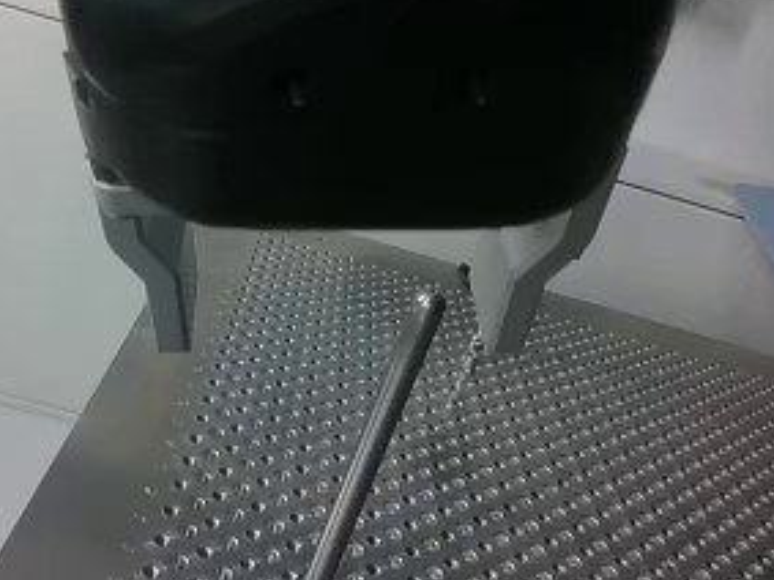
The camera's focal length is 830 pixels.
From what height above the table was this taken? It's 27.1 cm up.
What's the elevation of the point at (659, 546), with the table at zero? It's 0.0 cm up.
